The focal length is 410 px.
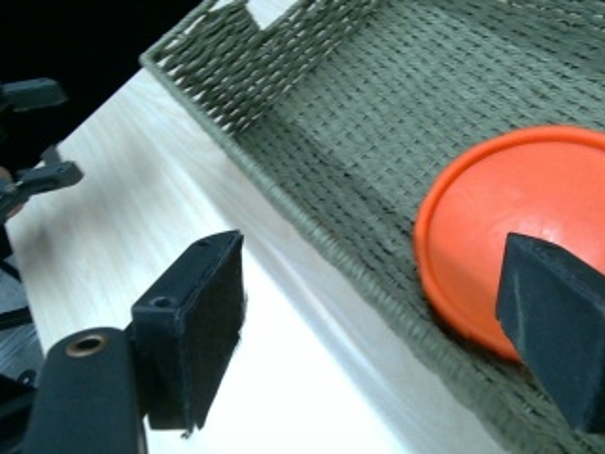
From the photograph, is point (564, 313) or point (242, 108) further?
point (242, 108)

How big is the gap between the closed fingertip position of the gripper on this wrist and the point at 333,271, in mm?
193

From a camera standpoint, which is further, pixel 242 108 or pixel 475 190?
pixel 242 108

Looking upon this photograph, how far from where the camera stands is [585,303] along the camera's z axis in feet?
0.22

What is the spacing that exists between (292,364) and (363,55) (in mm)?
277

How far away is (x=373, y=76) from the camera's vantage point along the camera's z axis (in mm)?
361

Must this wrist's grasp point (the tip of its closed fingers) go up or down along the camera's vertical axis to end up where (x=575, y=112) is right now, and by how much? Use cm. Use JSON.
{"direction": "up", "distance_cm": 8.6}

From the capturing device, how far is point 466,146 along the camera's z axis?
0.29m

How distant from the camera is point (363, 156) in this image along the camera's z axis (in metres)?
0.33

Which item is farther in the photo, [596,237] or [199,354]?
[596,237]

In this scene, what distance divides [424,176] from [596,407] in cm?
24.6

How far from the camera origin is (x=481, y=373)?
0.756 ft

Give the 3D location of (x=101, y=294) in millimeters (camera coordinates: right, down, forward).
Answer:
(-187, 63, 396)

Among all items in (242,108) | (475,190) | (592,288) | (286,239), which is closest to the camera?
(592,288)

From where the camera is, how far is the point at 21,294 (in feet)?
5.24

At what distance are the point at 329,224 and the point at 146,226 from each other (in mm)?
197

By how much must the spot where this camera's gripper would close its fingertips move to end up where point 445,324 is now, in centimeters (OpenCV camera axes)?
(7.2, 5.4, 13.8)

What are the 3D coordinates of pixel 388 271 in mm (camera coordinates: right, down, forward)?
(60, 31, 280)

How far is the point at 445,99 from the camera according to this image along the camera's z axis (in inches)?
12.60

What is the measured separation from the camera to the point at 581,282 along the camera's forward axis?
2.81 inches

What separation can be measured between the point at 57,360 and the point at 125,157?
17.73 inches

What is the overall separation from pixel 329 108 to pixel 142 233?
21.5 cm

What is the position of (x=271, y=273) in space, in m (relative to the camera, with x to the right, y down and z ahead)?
(-0.024, 0.036, 0.325)

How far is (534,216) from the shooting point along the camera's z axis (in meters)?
0.24

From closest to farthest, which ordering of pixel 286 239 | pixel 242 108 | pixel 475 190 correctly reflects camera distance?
pixel 475 190 → pixel 286 239 → pixel 242 108

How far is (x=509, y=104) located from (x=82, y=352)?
31.5 centimetres

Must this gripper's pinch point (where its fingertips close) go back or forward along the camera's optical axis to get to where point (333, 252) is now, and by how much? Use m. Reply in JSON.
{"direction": "forward", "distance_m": 0.058}
